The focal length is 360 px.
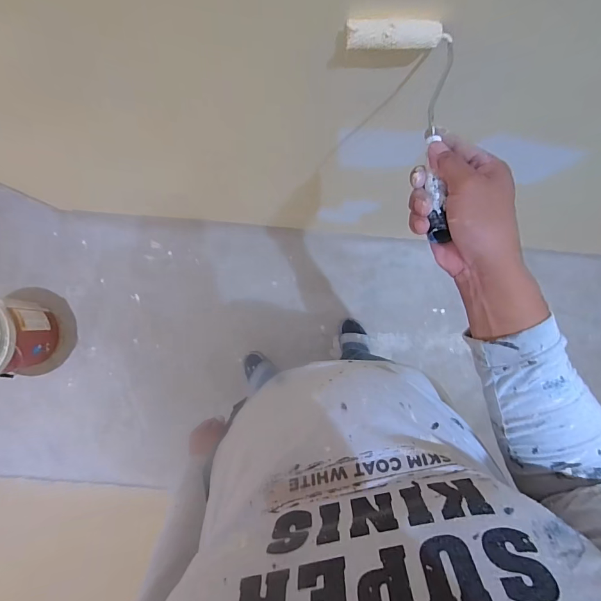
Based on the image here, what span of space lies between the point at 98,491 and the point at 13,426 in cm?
40.9

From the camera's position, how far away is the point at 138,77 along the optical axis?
1394mm

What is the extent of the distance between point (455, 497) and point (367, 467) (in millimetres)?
64

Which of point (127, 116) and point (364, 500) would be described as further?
point (127, 116)

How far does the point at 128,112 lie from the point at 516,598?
1685 mm

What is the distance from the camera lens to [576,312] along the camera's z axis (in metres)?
1.447

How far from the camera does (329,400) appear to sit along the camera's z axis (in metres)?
0.329

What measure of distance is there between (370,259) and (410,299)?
0.222 meters

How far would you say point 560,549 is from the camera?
189 mm

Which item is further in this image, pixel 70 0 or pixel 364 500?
pixel 70 0

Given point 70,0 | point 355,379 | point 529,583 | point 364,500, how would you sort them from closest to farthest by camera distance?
1. point 529,583
2. point 364,500
3. point 355,379
4. point 70,0

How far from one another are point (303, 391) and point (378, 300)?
1.102m

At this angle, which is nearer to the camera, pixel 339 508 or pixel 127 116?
pixel 339 508

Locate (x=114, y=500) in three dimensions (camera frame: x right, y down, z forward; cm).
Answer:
(-74.8, 80.6, 142.7)

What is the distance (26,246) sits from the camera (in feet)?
4.480

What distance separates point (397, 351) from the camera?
1.398 metres

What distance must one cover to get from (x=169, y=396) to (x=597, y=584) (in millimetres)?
1470

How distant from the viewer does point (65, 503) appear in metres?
1.305

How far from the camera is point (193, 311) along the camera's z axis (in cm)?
145.2

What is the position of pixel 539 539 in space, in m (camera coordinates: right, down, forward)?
(0.135, 0.135, 0.194)

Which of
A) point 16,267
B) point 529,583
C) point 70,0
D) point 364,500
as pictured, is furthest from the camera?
point 16,267

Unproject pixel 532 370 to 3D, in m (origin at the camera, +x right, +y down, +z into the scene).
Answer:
(0.205, 0.062, 0.308)

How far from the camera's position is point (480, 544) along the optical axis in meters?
0.193
